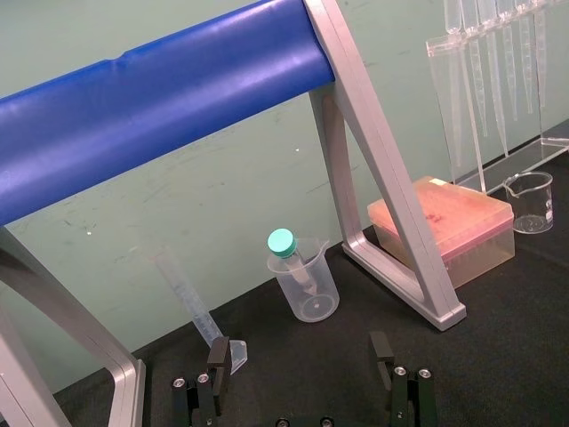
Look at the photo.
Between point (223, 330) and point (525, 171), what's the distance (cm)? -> 34.5
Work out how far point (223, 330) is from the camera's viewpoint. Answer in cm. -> 38.7
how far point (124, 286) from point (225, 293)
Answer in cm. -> 20.1
